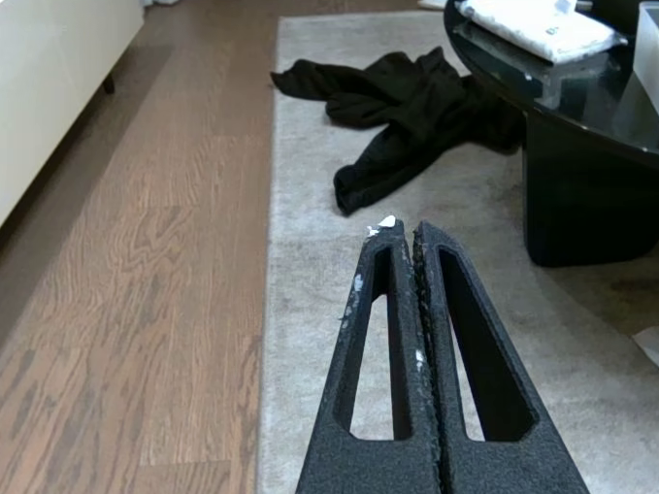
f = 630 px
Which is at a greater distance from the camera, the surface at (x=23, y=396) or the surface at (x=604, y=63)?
the surface at (x=23, y=396)

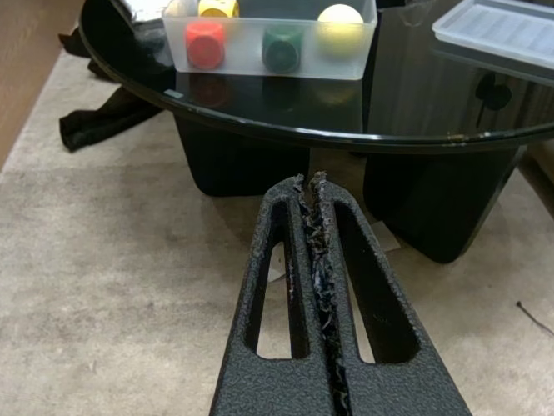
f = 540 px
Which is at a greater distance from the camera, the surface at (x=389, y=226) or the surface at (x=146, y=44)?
the surface at (x=389, y=226)

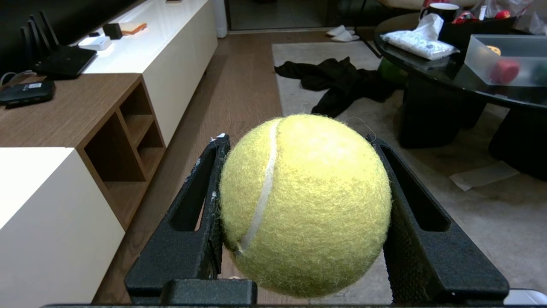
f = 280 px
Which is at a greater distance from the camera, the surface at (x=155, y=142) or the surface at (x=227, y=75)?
the surface at (x=227, y=75)

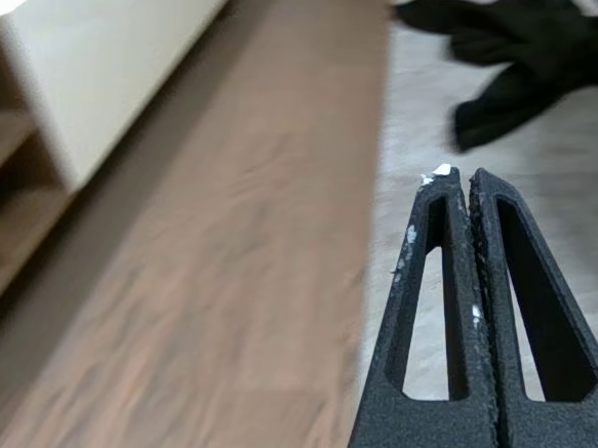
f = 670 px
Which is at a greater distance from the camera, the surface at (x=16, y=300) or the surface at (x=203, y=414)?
the surface at (x=16, y=300)

